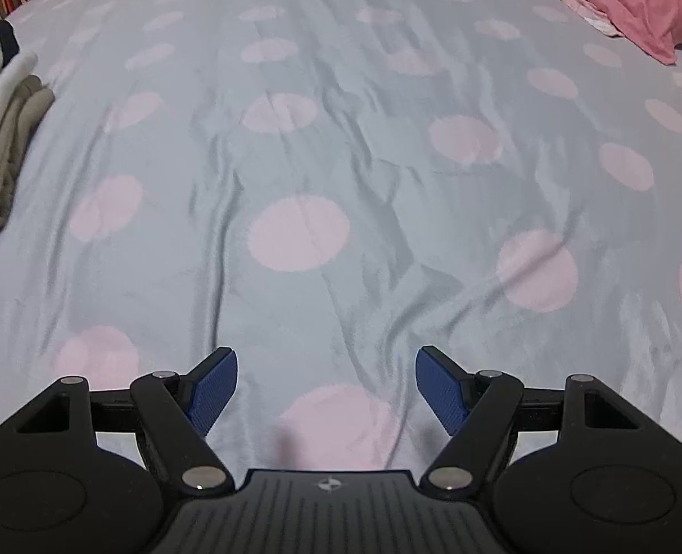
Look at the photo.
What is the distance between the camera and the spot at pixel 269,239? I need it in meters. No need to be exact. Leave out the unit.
0.30

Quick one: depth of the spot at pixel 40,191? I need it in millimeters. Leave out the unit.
328

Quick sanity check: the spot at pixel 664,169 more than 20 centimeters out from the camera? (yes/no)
yes

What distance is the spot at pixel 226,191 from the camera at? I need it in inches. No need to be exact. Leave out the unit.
13

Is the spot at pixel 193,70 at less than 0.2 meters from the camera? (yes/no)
no

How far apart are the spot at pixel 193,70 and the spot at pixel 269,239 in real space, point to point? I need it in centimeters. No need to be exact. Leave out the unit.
29

